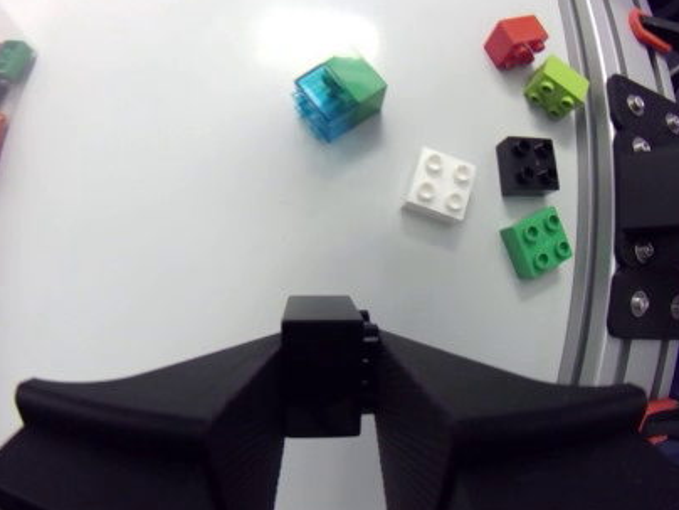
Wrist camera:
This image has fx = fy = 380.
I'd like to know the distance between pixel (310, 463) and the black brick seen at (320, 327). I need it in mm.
Straight line: 158 mm.

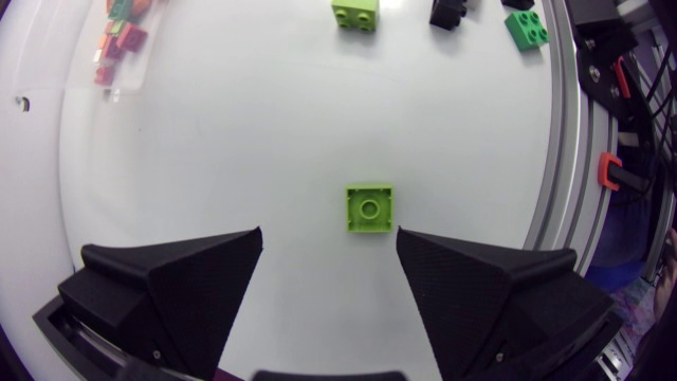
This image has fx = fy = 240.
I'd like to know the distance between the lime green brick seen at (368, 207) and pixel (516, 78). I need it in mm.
Straight line: 167 mm.

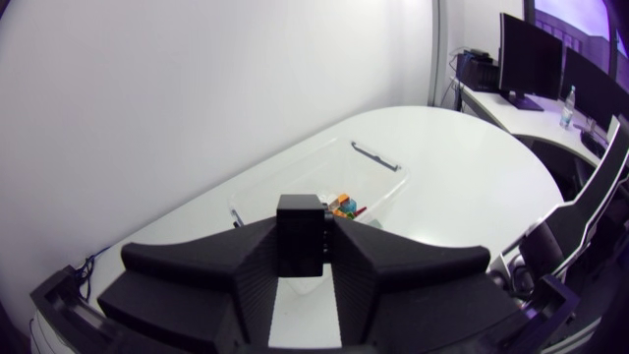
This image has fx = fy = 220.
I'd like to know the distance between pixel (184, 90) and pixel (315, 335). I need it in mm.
Straight line: 629 mm.

